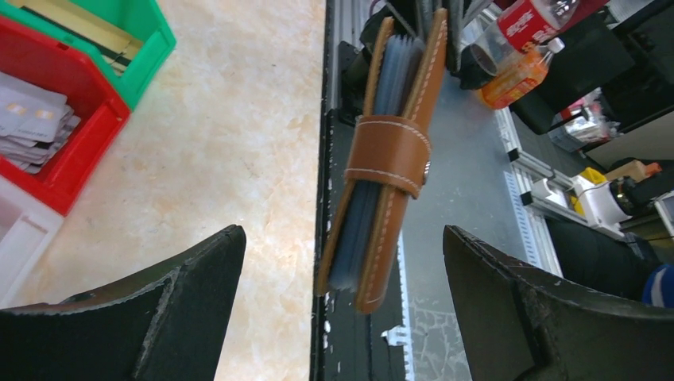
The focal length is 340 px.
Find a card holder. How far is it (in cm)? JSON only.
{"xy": [387, 168], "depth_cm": 10.6}
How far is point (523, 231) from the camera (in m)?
0.729
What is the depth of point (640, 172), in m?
3.280
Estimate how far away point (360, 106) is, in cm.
58.0
